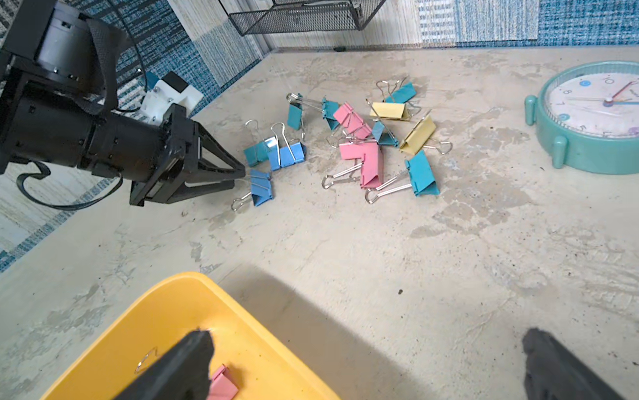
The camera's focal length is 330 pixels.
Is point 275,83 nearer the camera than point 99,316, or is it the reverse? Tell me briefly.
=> Point 99,316, it seems.
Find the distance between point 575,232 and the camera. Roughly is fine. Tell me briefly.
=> Estimated at 254 mm.
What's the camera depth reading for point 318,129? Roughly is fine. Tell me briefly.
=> 514 mm, roughly.
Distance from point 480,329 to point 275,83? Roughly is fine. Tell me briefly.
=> Around 587 mm.
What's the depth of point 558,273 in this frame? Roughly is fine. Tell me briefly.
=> About 242 mm.
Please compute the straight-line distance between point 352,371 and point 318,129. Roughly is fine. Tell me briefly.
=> 335 mm or so.
